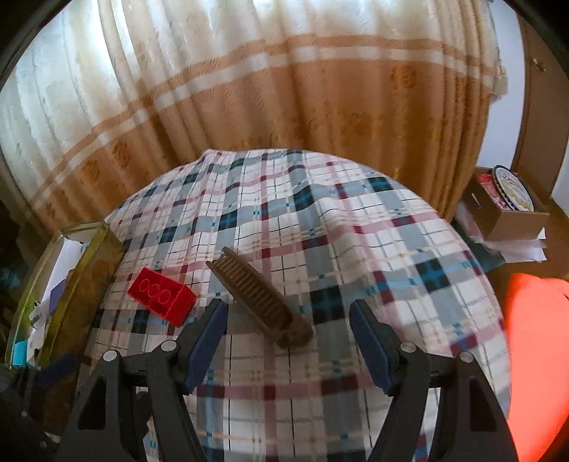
Query: Planning a pinch grasp: is the brown folding comb at pixel [287, 328] narrower than the 50 mm finger gap?
[A] Yes
[B] No
Result: A
Query: Say which is nearer to the lens: the plaid cloth at pixel [334, 233] or the brown folding comb at pixel [287, 328].
[A] the plaid cloth
[B] the brown folding comb
Result: B
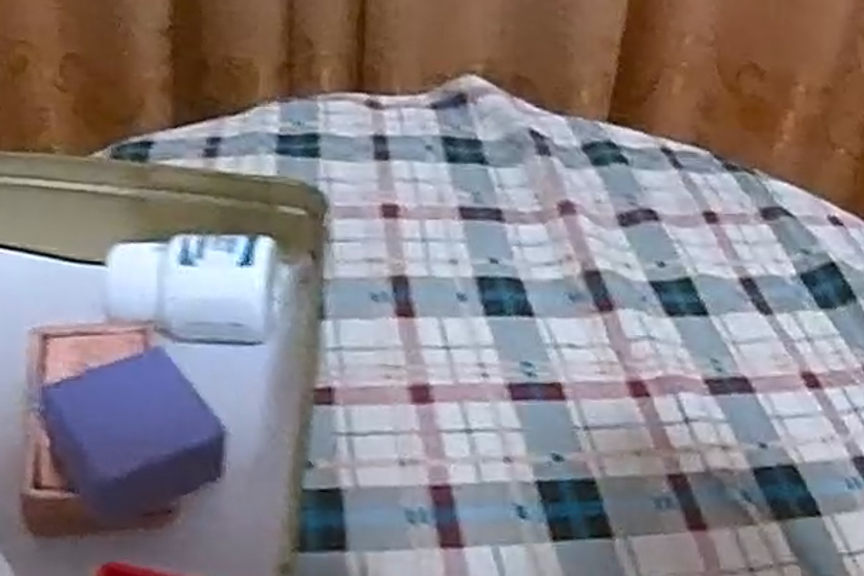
Query: Planning a pinch grasp: is the white bottle at pixel [206, 287] narrower than the 50 mm finger gap?
[A] Yes
[B] No
Result: A
Query: Say which is nearer to the lens: the white bottle at pixel [206, 287] or the purple cube at pixel [134, 434].
[A] the purple cube
[B] the white bottle
Result: A
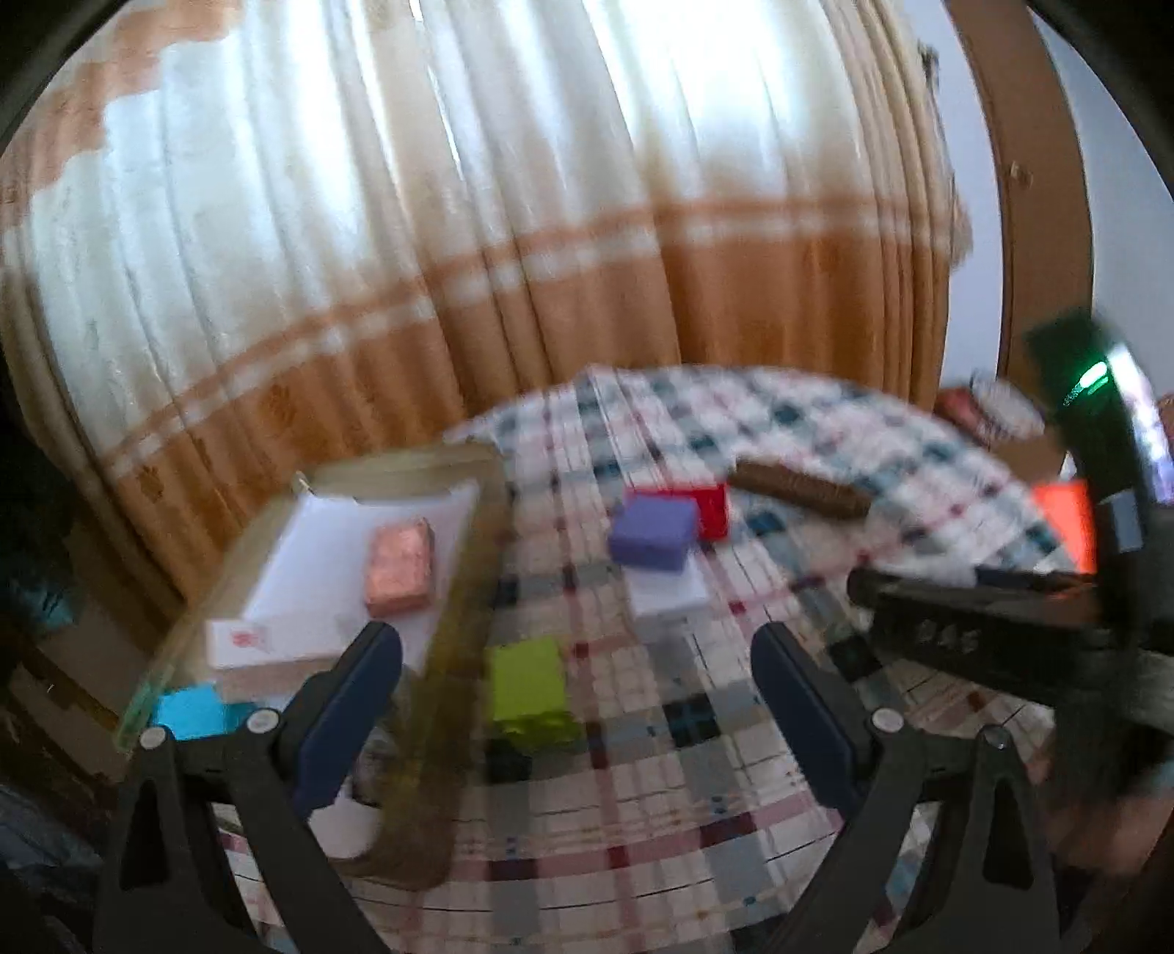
Query: Planning a pinch grasp: is the blue block at pixel [654, 534] narrower than the 90 mm finger gap?
[A] Yes
[B] No
Result: A
Query: Say which is nearer to the lens: the green block at pixel [527, 680] or the blue block at pixel [654, 534].
[A] the green block
[B] the blue block
Result: A
